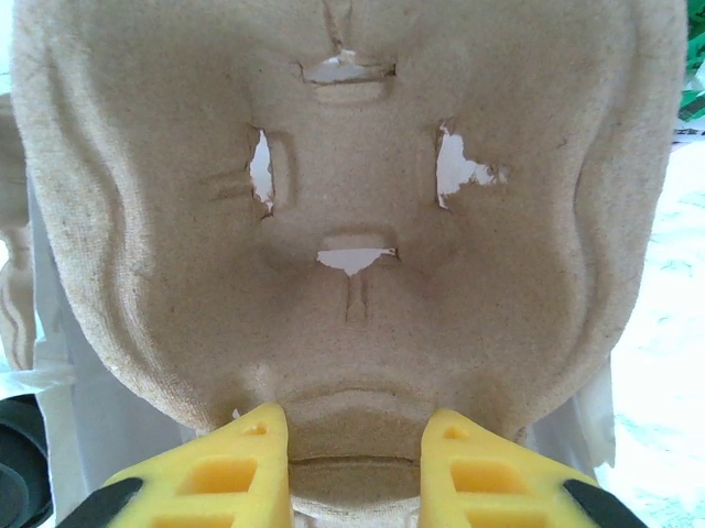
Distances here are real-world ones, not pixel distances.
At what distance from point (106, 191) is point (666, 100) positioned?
9.4 centimetres

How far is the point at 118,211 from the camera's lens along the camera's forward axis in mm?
78

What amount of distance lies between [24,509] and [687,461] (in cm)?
46.6

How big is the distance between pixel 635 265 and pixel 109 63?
0.326 feet

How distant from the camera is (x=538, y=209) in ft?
0.277

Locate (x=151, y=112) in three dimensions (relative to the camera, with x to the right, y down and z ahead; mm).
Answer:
(-38, -29, 81)

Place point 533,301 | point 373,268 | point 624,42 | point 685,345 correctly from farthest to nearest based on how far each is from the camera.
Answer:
point 685,345, point 373,268, point 533,301, point 624,42

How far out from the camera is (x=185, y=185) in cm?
8.9

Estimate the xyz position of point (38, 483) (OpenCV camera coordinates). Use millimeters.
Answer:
(-197, 135, 269)

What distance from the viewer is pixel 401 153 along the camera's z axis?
0.116 metres

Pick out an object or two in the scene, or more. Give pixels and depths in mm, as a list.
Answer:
- brown pulp cup carrier [353,165]: 117 mm

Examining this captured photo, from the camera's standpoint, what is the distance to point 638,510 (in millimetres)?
334

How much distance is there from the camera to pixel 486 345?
0.308 ft

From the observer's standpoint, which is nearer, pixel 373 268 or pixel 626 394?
pixel 373 268

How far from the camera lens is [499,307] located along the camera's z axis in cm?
9.6

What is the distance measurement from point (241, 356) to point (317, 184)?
0.164 feet

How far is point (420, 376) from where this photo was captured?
0.294 feet

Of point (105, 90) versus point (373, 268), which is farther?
point (373, 268)
